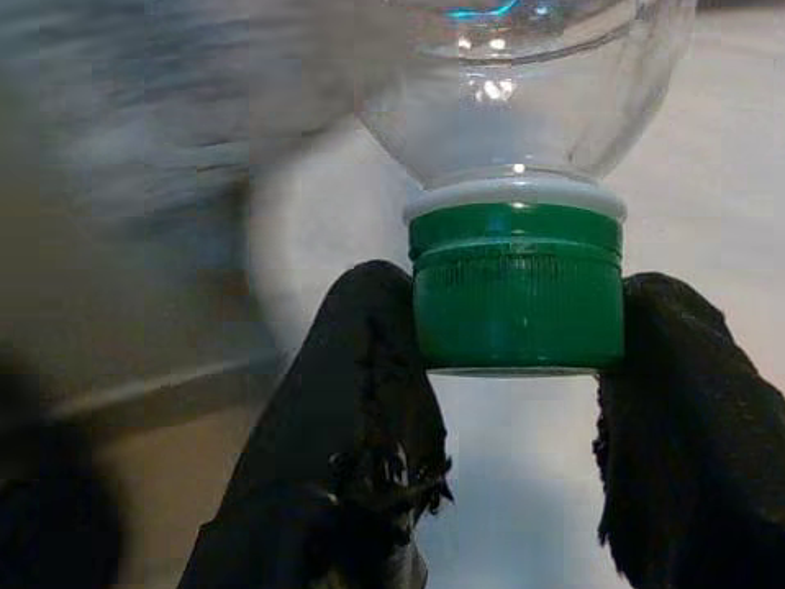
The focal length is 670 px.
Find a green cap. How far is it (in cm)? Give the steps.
Pixel: (513, 287)
Edges: (413, 285), (621, 285)
Apparent span = 621 - 413 = 208 px
Actual span ≈ 2.5 cm
Depth = focal length × actual span / apparent span = 670 × 2.5 / 208 = 8.1 cm
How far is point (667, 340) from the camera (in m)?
0.075
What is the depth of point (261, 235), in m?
0.282
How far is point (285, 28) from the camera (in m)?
0.270
